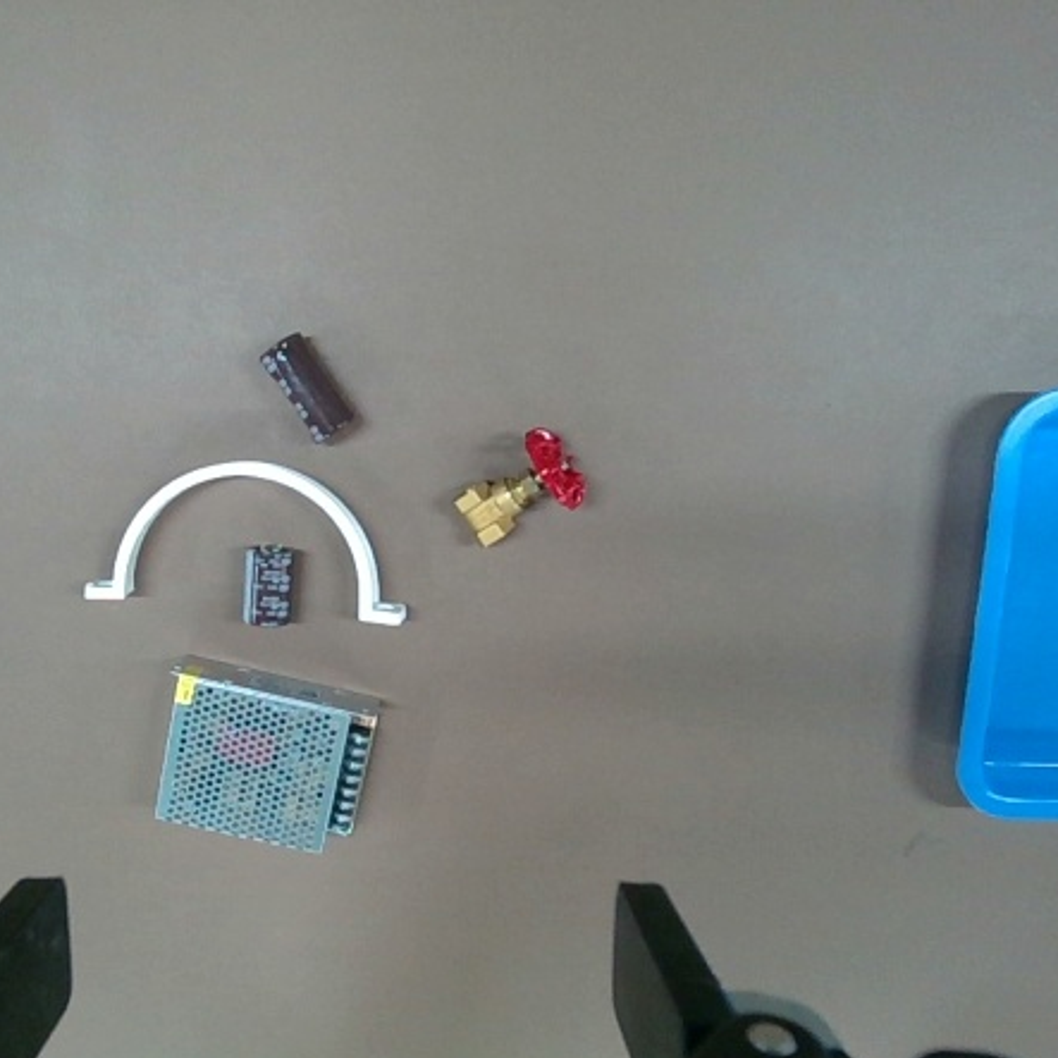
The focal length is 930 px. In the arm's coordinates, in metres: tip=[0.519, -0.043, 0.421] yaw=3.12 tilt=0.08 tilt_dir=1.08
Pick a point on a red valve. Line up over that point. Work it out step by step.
Red valve: at (560, 476)
Going straight down, the gripper lands at: (408, 572)
Offset right in the image ≈ 0.089 m
Offset up in the image ≈ 0.061 m
Image right, in the arm's axes = (cos(yaw), sin(yaw)) = (cos(3.12), sin(3.12)) = (-1.000, 0.022)
Image up, in the arm's axes = (-sin(yaw), cos(yaw)) = (-0.022, -1.000)
Move = offset right × image right + offset up × image up = 0.089 × (-1.000, 0.022) + 0.061 × (-0.022, -1.000) = (-0.090, -0.059) m
Goal = tip + move = (0.519, -0.043) + (-0.090, -0.059) = (0.429, -0.102) m
Length of the move = √((-0.090)² + (-0.059)²) = 0.108 m
Lined up to begin with (within 0.02 m)? 0.108 ≥ 0.02, so no
